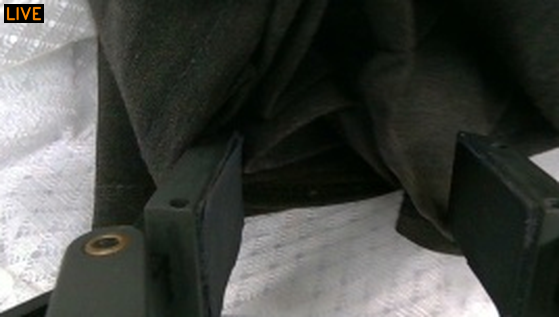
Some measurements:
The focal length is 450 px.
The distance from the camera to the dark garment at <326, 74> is 9.9 centimetres.
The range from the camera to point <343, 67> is 9.8 centimetres.
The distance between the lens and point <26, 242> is 12.0 centimetres.
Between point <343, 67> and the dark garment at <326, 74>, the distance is 0.4 centimetres.
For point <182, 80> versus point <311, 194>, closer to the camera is point <182, 80>.
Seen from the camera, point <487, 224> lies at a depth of 8.6 centimetres.
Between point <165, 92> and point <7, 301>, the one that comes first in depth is point <165, 92>.
